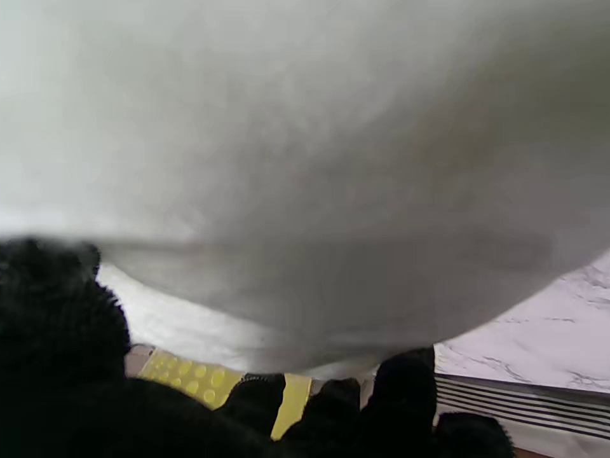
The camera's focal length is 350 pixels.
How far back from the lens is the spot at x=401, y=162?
11.2cm.

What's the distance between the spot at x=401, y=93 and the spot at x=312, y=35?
3.0cm.

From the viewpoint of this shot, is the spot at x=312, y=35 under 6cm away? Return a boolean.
False

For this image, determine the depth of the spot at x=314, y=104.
10.3cm.

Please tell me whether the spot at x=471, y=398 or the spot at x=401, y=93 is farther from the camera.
The spot at x=471, y=398.

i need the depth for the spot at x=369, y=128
10.6cm.

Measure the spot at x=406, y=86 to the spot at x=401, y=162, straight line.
2.2cm.

